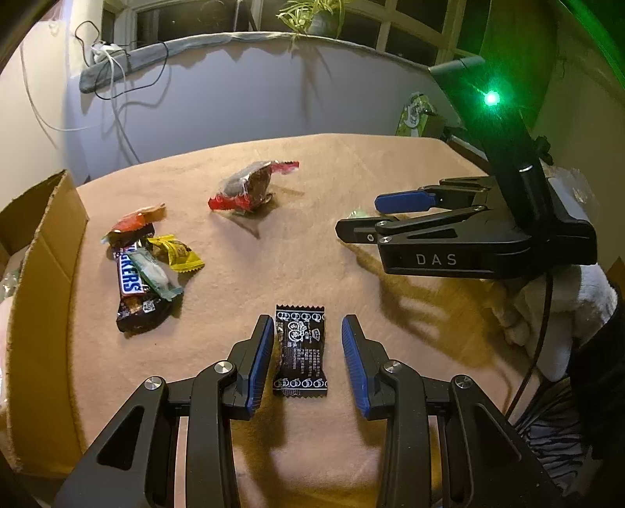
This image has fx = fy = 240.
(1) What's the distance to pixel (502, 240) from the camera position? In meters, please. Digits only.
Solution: 0.077
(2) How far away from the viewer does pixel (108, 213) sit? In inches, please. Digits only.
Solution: 7.3
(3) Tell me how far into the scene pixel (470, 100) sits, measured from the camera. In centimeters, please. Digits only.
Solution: 6.7
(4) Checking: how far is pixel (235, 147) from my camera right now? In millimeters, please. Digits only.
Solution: 286
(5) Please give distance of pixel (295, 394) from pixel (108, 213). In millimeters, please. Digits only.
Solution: 245
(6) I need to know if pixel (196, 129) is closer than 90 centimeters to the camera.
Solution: Yep.
